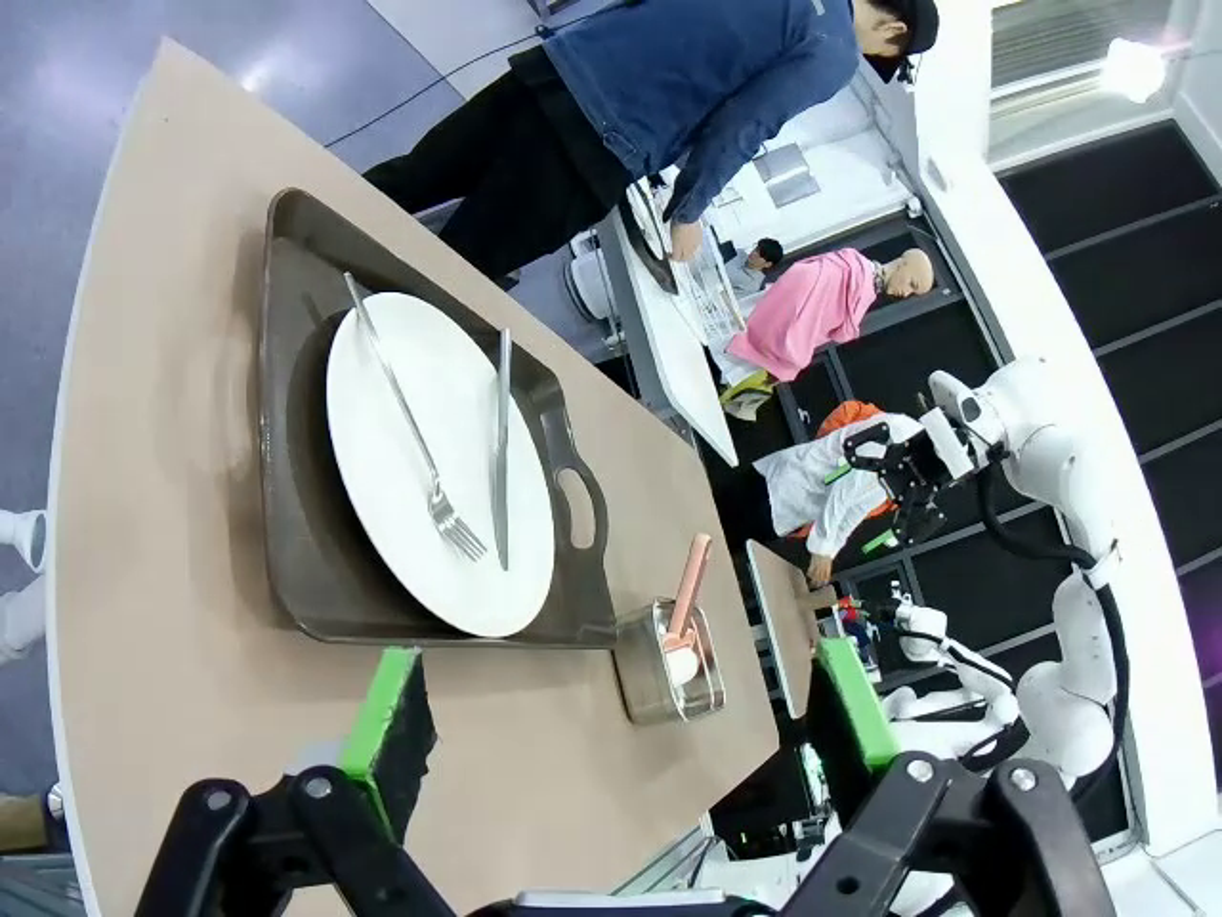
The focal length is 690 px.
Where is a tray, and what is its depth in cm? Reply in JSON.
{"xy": [333, 583], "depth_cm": 35.0}
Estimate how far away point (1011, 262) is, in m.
3.810
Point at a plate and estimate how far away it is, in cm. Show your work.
Pixel: (447, 377)
Opposite edges: (368, 299), (511, 633)
Apparent size = √((511 - 368)² + (633 - 299)²) = 363 px
Actual size ≈ 24.7 cm
Distance = focal length × actual size / apparent size = 690 × 24.7 / 363 = 47.0 cm
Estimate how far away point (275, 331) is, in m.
0.361
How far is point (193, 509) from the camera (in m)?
0.284
